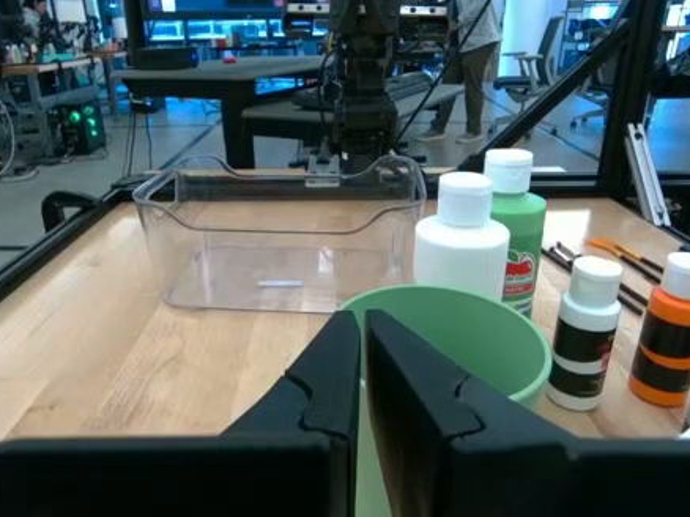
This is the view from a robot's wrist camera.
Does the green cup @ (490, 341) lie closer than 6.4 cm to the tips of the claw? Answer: No.
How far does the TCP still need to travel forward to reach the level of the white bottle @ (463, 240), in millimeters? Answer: 148
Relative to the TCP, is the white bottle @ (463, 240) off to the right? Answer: Yes.
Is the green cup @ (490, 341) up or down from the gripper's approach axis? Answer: down
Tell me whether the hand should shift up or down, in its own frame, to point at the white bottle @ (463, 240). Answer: down
